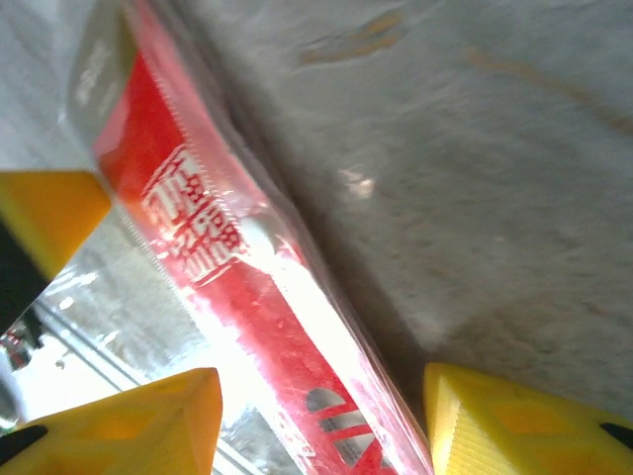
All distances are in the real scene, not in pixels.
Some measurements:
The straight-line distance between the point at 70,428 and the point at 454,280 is 7.7 centimeters.
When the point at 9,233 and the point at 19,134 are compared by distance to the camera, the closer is the point at 9,233.
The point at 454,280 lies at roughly 8.4 centimeters from the camera.
